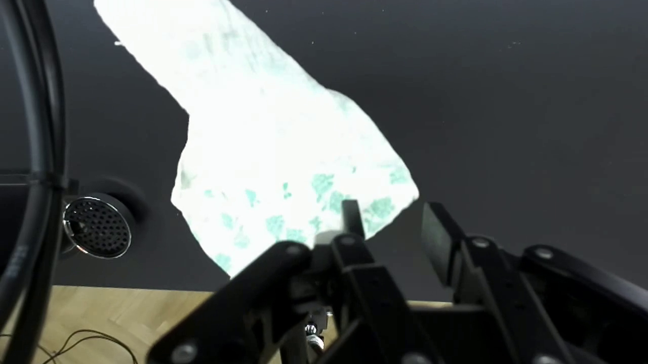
nearer item, the surface at (375, 283) vs the surface at (175, 223) = surface at (375, 283)
the surface at (392, 118) or the surface at (147, 210) in front = surface at (392, 118)
the surface at (68, 73)–the surface at (499, 29) distance (cm) = 48
depth at the surface at (68, 73) (cm) = 43
